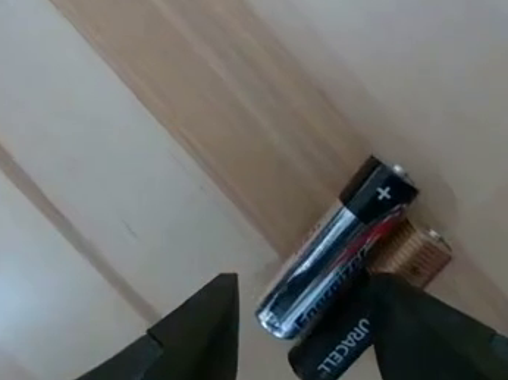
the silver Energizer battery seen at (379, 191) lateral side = right
